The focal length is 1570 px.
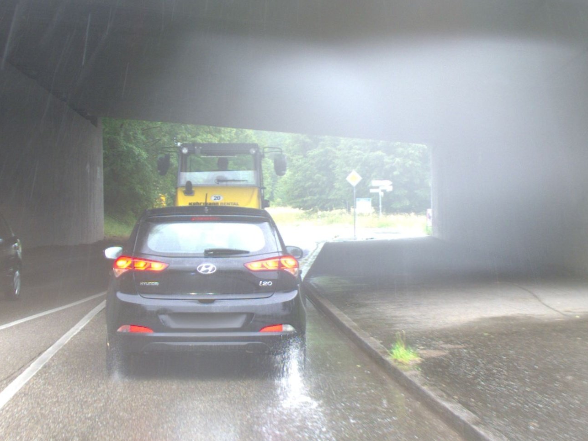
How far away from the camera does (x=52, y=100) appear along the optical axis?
5063 cm

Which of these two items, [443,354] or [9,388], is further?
[443,354]

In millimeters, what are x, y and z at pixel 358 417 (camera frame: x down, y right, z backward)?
(1346, 447, -10814)

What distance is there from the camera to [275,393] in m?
12.5

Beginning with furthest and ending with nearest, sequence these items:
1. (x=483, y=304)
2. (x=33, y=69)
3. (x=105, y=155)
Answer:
(x=105, y=155) > (x=33, y=69) > (x=483, y=304)

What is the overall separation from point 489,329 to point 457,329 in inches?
13.1

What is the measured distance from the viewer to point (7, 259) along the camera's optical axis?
22.3 metres

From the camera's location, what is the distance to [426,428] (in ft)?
33.7

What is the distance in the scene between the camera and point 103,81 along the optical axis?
2100 inches

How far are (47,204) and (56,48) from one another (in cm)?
539

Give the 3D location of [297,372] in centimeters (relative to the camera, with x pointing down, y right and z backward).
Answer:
(122, 3, -1265)

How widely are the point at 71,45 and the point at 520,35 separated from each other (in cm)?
1324

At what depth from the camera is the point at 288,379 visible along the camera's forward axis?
1260 centimetres

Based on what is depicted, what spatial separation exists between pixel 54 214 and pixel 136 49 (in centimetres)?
703

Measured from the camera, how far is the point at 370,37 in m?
46.0

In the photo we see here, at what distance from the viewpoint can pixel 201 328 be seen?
499 inches

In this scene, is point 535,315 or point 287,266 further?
point 535,315

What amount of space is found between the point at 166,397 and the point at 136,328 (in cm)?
60

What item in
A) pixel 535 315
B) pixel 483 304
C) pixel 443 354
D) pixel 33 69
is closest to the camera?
pixel 443 354

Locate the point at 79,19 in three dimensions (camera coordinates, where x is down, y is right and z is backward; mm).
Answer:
(-5430, -5829, -42422)

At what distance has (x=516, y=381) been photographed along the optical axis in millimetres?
11916

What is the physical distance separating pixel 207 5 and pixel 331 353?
2667cm

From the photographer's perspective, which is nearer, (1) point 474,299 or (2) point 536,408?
(2) point 536,408
